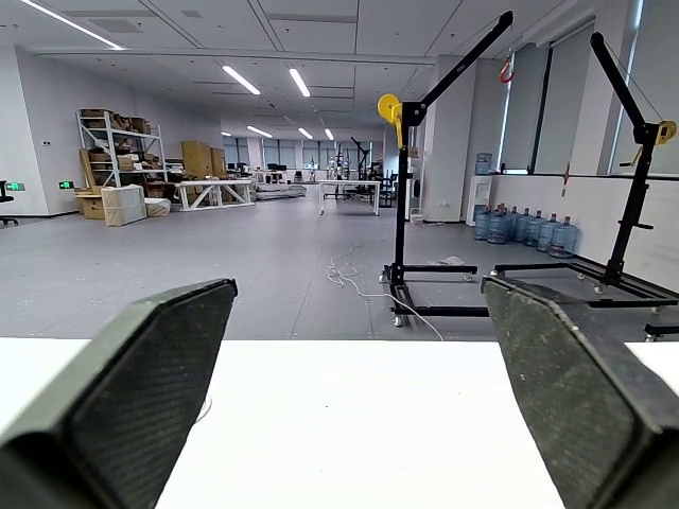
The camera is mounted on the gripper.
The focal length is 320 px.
Give me the direct distance from the point at (568, 471) to the point at (446, 379). Give it in cm. Number only.
30.8

Next, the distance between the point at (433, 410) and the point at (575, 450). Give it in cm. Number only.
26.9

I'd like to know which is nearer the camera: the point at (471, 392) or the point at (568, 471).
point at (568, 471)

Estimate the distance from the camera to the point at (446, 379). Give it in cm. Number only.
35.4

